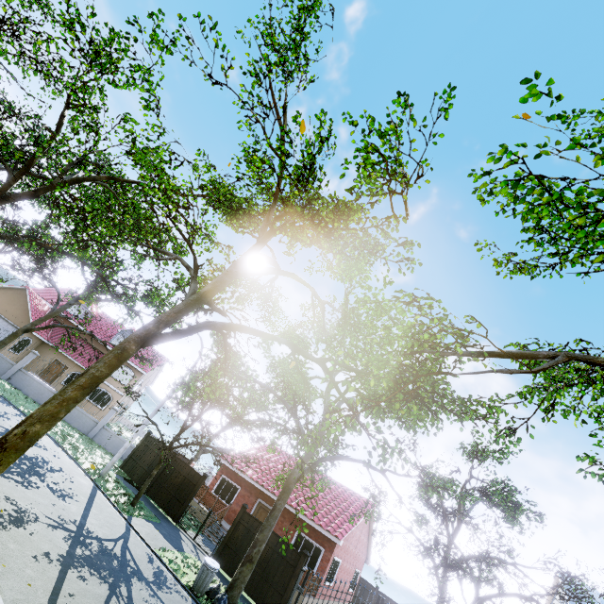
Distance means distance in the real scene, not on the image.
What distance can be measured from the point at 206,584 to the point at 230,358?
26.0 ft

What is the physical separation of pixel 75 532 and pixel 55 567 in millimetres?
2370

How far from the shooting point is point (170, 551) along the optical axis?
40.9 ft

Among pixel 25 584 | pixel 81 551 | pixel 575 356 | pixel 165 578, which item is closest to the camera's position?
pixel 575 356

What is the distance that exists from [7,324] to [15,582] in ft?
96.0

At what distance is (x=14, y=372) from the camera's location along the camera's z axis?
2222 cm

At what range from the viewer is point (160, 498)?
56.3 feet

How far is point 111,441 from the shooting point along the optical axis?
75.2 ft

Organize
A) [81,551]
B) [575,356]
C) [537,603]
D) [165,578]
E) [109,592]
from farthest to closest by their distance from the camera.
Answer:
[537,603] → [165,578] → [81,551] → [109,592] → [575,356]

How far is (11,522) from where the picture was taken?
7.62 m

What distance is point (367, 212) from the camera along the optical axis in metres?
7.99

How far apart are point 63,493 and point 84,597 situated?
5.81 m

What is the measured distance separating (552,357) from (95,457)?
23.0 metres

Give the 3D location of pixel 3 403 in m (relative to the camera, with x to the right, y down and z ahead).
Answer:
(-16.50, 5.61, 16.69)

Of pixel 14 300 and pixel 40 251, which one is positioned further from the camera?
pixel 14 300

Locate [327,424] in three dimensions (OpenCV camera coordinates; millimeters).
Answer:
(433, 2114, 5223)

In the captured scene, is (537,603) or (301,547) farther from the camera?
(301,547)

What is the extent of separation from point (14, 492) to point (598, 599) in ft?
102

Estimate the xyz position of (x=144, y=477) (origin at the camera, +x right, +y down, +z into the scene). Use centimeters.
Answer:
(-957, 1066, 1839)

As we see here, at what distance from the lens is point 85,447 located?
62.1 ft

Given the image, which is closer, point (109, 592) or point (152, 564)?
point (109, 592)

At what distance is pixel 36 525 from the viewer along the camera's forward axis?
818 cm

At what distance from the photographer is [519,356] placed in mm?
6391
